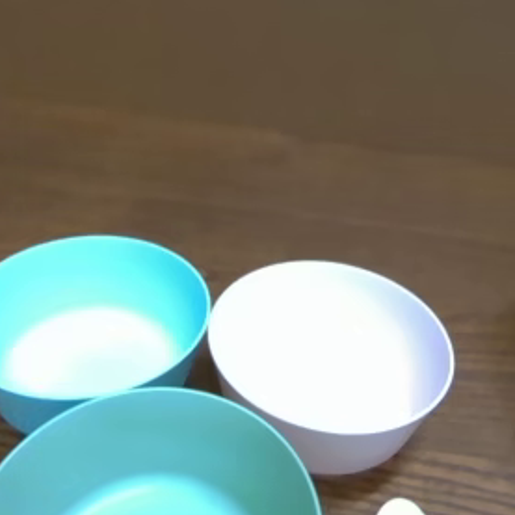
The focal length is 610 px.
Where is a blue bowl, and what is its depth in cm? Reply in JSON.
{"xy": [158, 463], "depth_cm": 25.7}
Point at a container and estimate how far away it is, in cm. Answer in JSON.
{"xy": [331, 354], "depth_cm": 34.2}
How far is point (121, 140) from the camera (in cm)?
56.6
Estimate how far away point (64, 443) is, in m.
0.236
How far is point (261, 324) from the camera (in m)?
0.334
